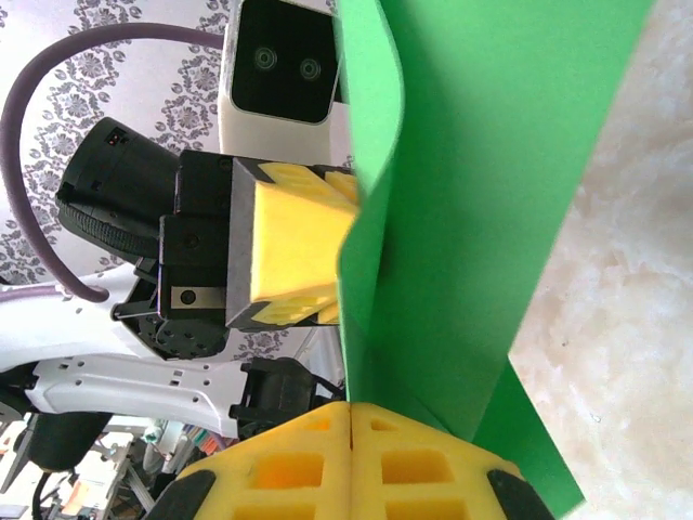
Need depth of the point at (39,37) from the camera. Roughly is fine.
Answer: 542 mm
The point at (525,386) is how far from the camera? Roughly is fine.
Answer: 319 mm
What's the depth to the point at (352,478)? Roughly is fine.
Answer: 63 mm
